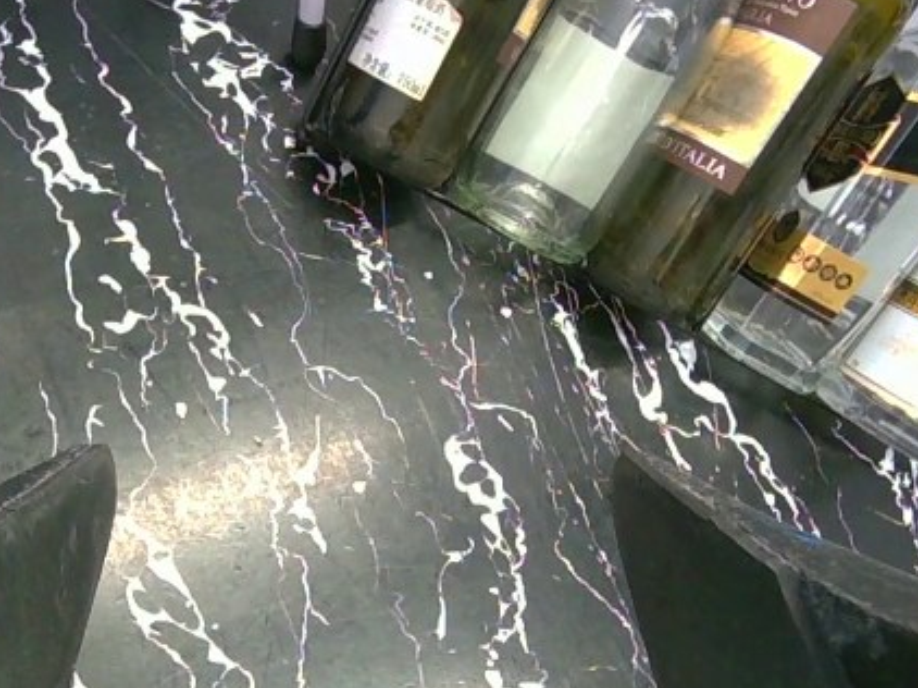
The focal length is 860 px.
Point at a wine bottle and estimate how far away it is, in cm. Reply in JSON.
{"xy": [721, 160], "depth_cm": 42.2}
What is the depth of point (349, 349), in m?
0.428
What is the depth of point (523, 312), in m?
0.478
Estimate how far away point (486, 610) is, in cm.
40.6
